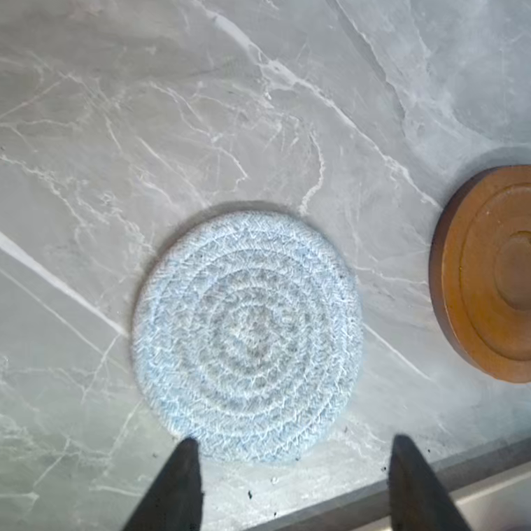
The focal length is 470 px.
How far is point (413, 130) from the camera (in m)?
0.248
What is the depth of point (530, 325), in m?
0.259
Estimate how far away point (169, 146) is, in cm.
20.8
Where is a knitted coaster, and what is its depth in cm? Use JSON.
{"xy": [248, 338], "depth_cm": 21.1}
